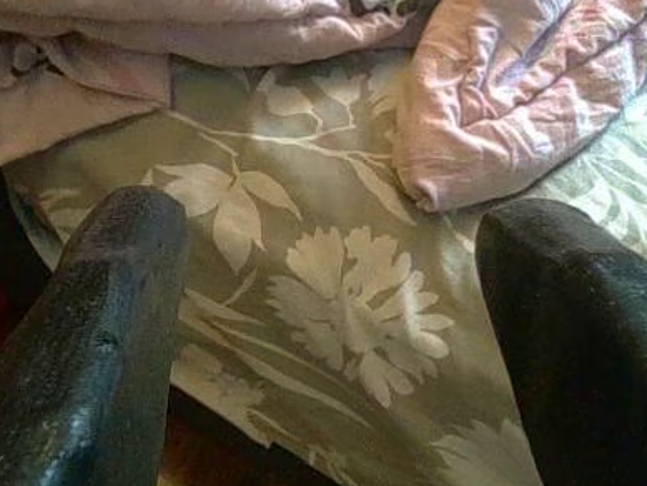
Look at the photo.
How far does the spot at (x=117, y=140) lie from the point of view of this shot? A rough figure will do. around 16 inches
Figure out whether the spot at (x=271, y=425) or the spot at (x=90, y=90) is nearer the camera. the spot at (x=90, y=90)
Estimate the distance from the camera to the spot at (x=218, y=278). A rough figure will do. around 16 inches
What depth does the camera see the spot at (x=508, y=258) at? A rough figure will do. around 4 inches
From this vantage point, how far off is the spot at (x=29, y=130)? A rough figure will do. around 15 inches
